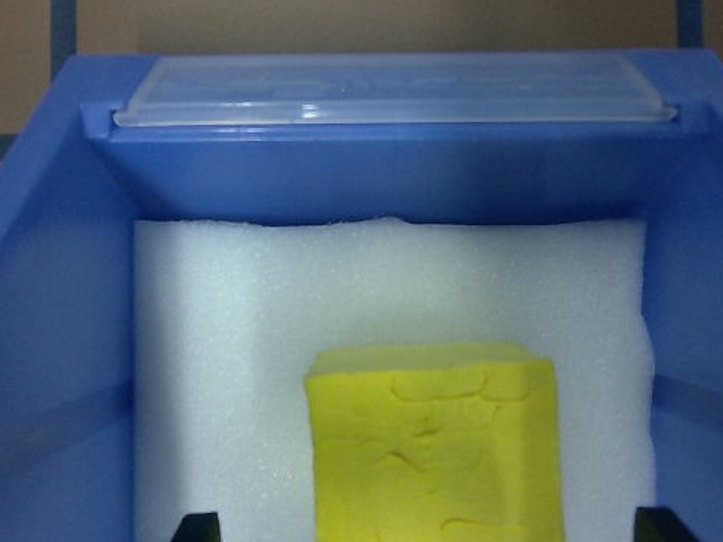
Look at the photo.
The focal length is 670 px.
I want to know how far the point at column 334, row 42 is from the camera. Measure in centimeters. Answer in JSON.
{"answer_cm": 25.3}

I want to know how far the point at column 315, row 470 is from the camera. Measure in centimeters. Answer in JSON.
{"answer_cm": 16.1}

I want to know how far the point at column 550, row 6 is from the camera. Measure in centimeters. Answer in JSON.
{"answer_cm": 25.2}

I want to know how far the point at column 68, row 359 is from the camera. Measure in centimeters. Answer in JSON.
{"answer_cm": 18.0}

I want to know how far the point at column 344, row 387 is from the camera. Measure in centimeters. Answer in JSON.
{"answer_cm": 16.2}

I want to know how far the point at column 539, row 205 is from the camera. Measure in centimeters. Answer in JSON.
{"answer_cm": 21.7}

How far off is the point at column 539, row 205 from the point at column 550, row 6 in centimeters? Answer in JSON.
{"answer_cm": 8.6}

How far does the camera sit from the point at column 691, row 128 in centimeters? Answer in JSON.
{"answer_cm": 18.5}

